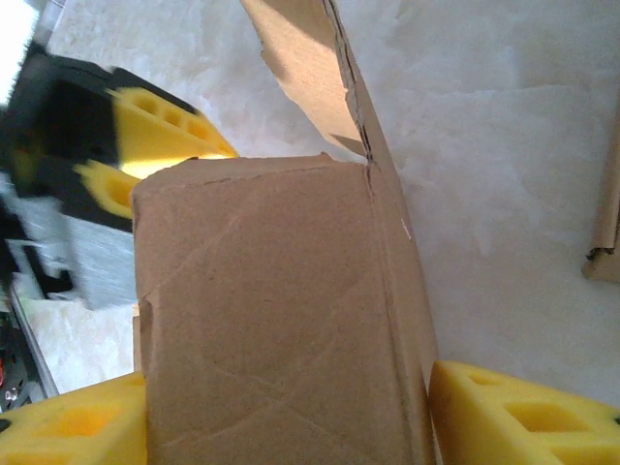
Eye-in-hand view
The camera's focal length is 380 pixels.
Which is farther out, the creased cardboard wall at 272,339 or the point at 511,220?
point at 511,220
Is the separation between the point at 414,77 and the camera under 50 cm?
Yep
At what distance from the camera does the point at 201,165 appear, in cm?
8.9
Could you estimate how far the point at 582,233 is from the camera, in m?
0.178
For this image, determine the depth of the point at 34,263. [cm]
13.7
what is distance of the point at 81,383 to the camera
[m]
0.375
